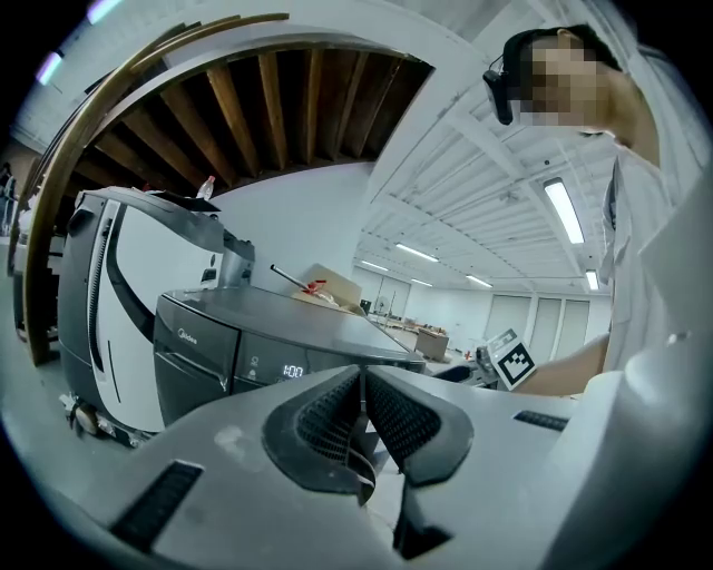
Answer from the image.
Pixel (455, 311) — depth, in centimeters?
526.7 centimeters
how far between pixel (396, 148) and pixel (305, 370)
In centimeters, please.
185.3 centimeters
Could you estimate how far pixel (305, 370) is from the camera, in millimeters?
265 millimeters
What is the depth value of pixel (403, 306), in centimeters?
568.9 centimeters
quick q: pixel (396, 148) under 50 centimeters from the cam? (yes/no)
no
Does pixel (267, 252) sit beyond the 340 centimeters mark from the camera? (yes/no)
no
